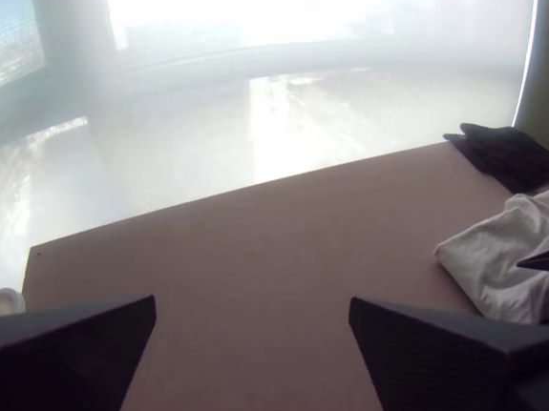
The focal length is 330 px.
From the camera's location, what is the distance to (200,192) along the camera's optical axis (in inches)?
27.97

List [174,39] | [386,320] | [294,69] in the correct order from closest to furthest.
[386,320]
[174,39]
[294,69]

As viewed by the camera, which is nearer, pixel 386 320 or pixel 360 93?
pixel 386 320

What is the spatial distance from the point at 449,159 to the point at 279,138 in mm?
378

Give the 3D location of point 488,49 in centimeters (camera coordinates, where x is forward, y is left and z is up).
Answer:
(75.8, -65.2, 47.7)

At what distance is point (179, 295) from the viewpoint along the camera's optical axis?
0.393m

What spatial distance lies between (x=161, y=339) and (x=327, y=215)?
0.992 feet

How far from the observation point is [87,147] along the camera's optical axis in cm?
55.7

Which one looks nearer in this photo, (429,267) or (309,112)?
(429,267)

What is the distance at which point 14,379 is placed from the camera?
37 mm

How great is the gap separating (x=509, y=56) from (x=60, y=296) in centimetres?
132.8

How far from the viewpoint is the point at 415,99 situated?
76.9 cm

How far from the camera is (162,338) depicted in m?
0.344

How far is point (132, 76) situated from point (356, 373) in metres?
0.573

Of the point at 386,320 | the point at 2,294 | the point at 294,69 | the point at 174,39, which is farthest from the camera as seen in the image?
the point at 294,69

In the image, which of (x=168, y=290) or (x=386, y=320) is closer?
(x=386, y=320)

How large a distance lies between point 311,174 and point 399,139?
1.212 feet

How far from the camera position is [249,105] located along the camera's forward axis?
63.6 cm

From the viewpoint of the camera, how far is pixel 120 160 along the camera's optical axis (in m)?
0.601

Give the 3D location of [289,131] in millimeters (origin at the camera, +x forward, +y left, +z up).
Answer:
(700, -34, 161)

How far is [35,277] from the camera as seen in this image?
0.408 metres

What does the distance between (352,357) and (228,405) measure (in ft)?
0.463

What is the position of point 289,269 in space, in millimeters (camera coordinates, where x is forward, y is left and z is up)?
(425, -20, -83)
